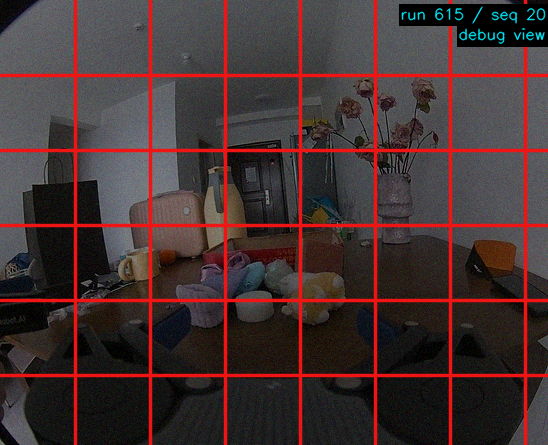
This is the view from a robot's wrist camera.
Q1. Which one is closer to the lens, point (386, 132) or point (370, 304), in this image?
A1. Point (370, 304)

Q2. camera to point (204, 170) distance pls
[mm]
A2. 4028 millimetres

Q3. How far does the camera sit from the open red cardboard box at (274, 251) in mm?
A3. 574 millimetres

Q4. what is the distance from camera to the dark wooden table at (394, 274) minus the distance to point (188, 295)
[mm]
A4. 145 millimetres

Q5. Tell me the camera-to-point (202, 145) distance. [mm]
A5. 3971 millimetres

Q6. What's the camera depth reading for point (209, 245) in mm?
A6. 867 millimetres

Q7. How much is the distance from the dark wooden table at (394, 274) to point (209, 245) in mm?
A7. 607 millimetres

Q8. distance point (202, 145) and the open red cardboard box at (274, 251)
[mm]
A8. 3998 millimetres

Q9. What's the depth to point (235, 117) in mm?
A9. 4526 millimetres

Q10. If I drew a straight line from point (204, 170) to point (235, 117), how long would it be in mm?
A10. 1424 millimetres

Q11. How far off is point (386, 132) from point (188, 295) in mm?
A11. 1391 millimetres

